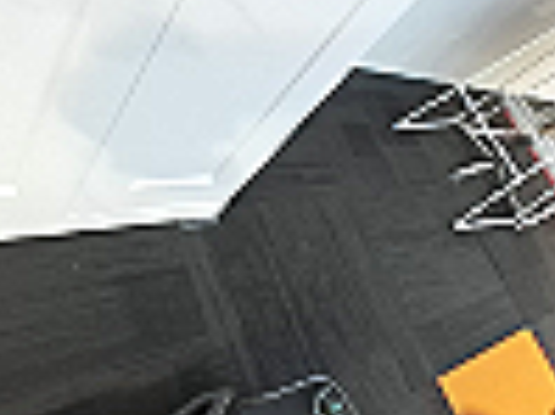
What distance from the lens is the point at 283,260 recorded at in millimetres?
1352

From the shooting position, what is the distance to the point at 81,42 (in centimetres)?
64.0

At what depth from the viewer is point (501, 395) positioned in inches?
59.54

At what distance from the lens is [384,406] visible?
126.8cm

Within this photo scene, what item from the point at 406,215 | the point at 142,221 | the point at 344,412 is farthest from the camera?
the point at 406,215

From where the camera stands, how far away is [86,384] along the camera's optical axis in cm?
92.5

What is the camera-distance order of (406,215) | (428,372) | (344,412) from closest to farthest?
(344,412), (428,372), (406,215)

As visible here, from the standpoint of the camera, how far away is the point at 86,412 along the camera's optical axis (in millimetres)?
901

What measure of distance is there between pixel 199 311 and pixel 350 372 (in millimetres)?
429

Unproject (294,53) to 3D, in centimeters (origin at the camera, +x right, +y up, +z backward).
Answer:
(2.8, 25.4, -82.7)

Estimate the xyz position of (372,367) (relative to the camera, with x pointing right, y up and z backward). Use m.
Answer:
(0.252, -0.422, -1.320)

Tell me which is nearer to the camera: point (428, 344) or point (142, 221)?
point (142, 221)

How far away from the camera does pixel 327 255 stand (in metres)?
1.46

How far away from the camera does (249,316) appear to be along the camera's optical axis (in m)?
1.20

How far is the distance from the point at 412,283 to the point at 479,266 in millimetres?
416

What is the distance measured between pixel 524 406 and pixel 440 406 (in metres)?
0.37

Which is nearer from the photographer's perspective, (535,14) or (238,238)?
(238,238)

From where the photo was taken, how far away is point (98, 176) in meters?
0.93

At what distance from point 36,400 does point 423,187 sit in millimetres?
1507

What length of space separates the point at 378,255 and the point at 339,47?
863mm

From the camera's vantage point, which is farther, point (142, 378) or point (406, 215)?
point (406, 215)

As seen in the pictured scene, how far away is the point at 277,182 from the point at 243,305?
0.44 m

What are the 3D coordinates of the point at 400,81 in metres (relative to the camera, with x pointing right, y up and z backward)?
(0.585, 0.599, -2.364)
